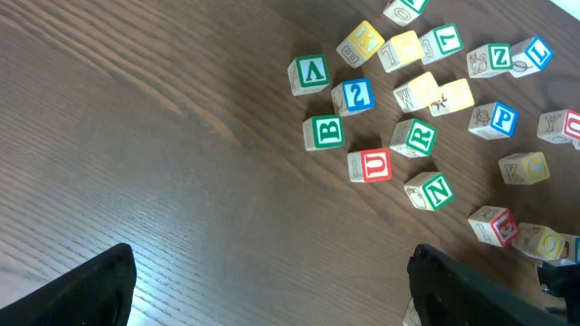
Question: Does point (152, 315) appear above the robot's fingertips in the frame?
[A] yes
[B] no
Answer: B

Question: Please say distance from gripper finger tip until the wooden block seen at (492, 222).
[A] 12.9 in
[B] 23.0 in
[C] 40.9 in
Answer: A

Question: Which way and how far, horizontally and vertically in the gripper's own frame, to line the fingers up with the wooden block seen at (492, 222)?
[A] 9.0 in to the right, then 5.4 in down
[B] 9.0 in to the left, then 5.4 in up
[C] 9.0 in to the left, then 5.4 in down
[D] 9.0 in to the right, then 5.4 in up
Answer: A

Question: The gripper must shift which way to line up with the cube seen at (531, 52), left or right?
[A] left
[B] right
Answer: B

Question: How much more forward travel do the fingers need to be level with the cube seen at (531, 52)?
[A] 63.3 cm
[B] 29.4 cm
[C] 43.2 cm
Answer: B

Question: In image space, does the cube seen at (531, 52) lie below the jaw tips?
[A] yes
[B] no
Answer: B

